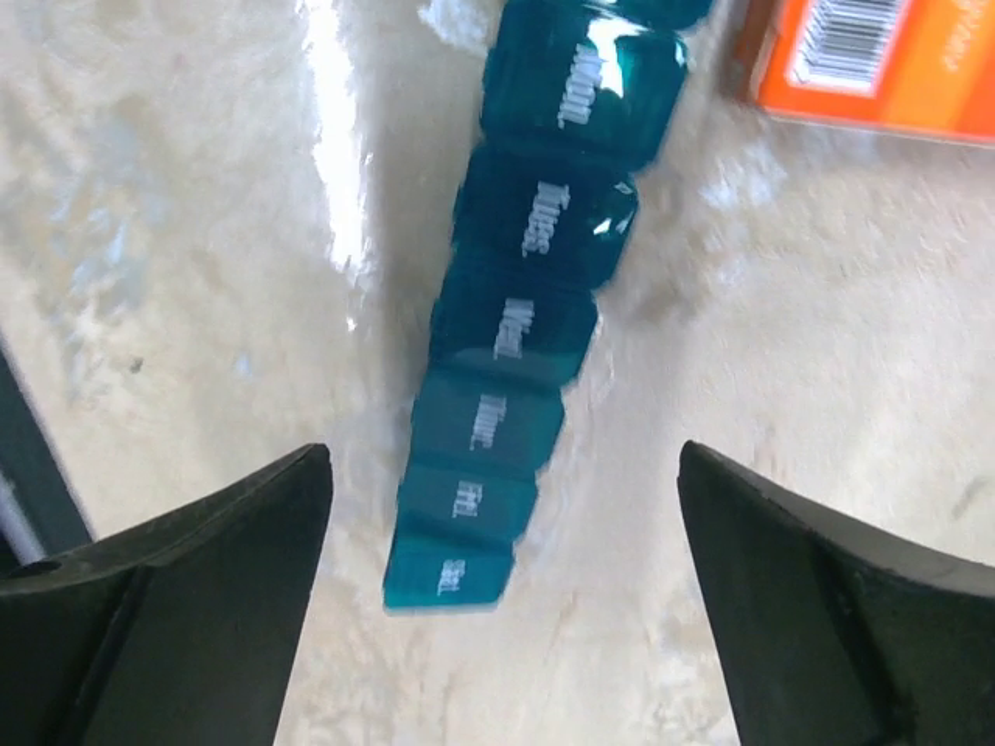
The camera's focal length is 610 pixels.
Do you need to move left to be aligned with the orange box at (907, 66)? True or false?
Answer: false
